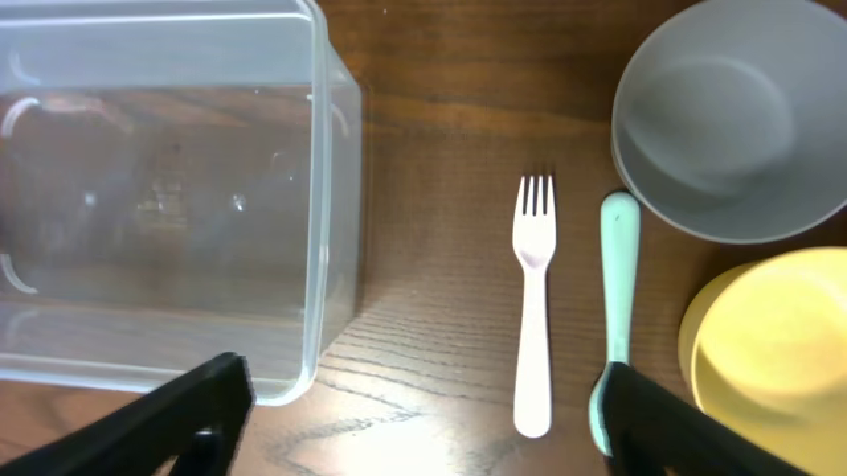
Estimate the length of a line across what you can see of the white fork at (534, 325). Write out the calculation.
Real size ≈ 16.1 cm
Opposite edges: (534, 177), (534, 436)
Size in the image = 436 - 177 = 259 px
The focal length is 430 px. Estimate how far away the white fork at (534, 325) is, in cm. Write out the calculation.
Depth = focal length * real size / size in the image = 430 * 16.1 / 259 = 26.7 cm
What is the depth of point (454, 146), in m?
0.274
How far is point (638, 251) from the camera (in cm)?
25.8
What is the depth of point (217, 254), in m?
0.299
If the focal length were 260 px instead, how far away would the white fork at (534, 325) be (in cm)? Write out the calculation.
Depth = focal length * real size / size in the image = 260 * 16.1 / 259 = 16.2 cm
